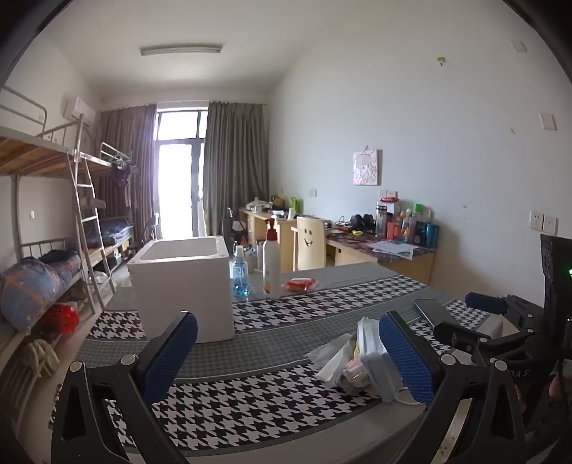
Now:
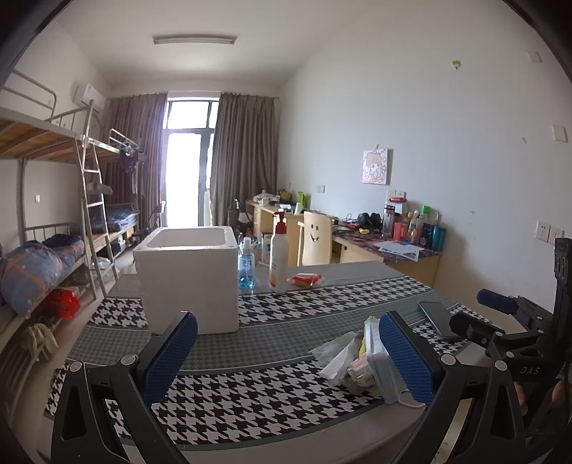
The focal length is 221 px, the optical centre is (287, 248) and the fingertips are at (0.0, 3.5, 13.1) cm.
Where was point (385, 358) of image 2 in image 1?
[378, 358]
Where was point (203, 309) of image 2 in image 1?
[201, 316]
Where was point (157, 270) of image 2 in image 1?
[152, 282]
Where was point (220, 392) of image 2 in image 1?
[218, 399]
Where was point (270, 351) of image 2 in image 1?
[267, 356]
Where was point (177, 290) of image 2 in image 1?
[172, 300]
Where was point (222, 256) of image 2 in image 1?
[215, 265]
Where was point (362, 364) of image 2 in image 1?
[356, 365]
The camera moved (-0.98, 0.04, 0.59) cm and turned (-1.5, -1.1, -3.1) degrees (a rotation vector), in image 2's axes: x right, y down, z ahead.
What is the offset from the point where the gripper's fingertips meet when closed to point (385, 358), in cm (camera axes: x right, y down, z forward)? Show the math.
Same point in image 1: (378, 358)
Lens distortion: too large to triangulate
Estimated depth ≈ 22.0 cm
Right of the camera ≈ 11.6 cm
Down from the camera ≈ 13.1 cm
From the fingertips = (right, down, depth) - fingertips = (11.6, 13.1, 22.0) - (0.0, 3.5, 13.1) = (11.6, 9.6, 8.9) cm
Between the fingers? no
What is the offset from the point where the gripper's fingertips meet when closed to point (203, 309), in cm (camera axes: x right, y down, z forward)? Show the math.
Same point in image 1: (201, 316)
Lens distortion: small
Without the rotation = (201, 316) rotated by (1.5, 1.1, 3.1) degrees = (203, 305)
Parallax in y = 305 - 309 = -4 px, too small to triangulate
Estimated depth ≈ 34.3 cm
Right of the camera ≈ -14.1 cm
Down from the camera ≈ 10.4 cm
From the fingertips = (right, down, depth) - fingertips = (-14.1, 10.4, 34.3) - (0.0, 3.5, 13.1) = (-14.1, 6.9, 21.2) cm
Between the fingers? no
